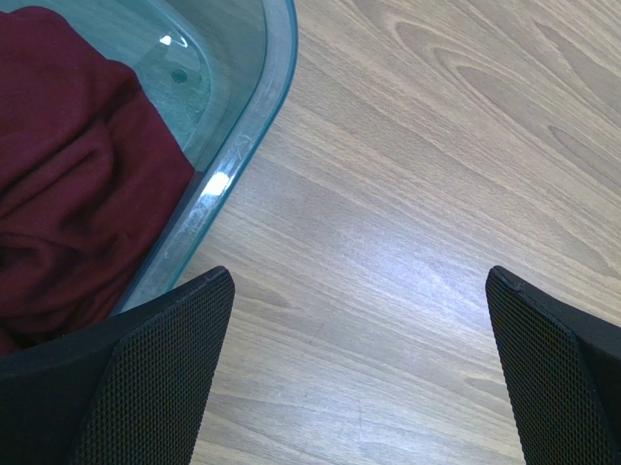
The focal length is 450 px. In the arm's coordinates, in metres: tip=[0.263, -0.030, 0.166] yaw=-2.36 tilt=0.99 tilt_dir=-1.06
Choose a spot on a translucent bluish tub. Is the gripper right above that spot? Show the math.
Translucent bluish tub: pixel (197, 25)
Spot straight below the gripper: (279, 265)
Offset right in the image ~ -0.053 m
Offset up in the image ~ 0.148 m
Image right, in the arm's axes = (cos(yaw), sin(yaw)) = (cos(-2.36), sin(-2.36)) = (-0.710, -0.704)
Image up, in the arm's axes = (-sin(yaw), cos(yaw)) = (0.704, -0.710)
Move = offset right * image right + offset up * image up = -0.053 * (-0.710, -0.704) + 0.148 * (0.704, -0.710) = (0.142, -0.068) m
Target = tip + move = (0.263, -0.030) + (0.142, -0.068) = (0.405, -0.098) m
Length of the move = sqrt(0.142**2 + (-0.068)**2) = 0.157 m
Lined up (within 0.02 m)? 0.157 >= 0.02, so no
